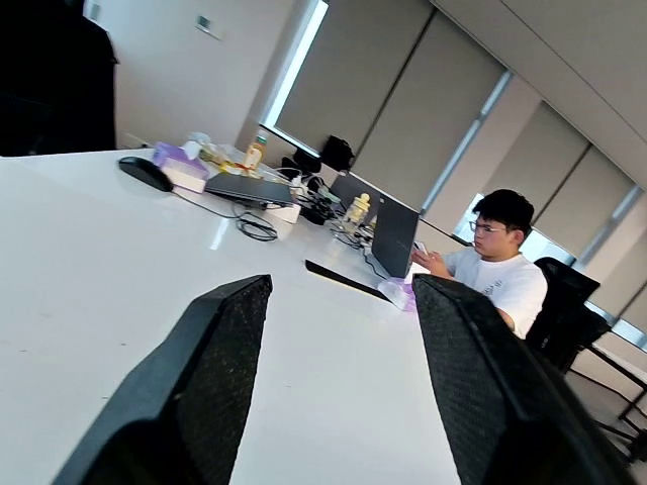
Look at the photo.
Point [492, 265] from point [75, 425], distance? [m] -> About 1.381 m.
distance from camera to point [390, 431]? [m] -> About 0.332 m.
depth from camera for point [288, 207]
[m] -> About 0.907 m.
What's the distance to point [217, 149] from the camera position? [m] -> About 1.168 m.
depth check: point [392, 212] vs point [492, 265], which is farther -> Point [492, 265].
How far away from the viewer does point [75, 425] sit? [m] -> About 0.184 m.
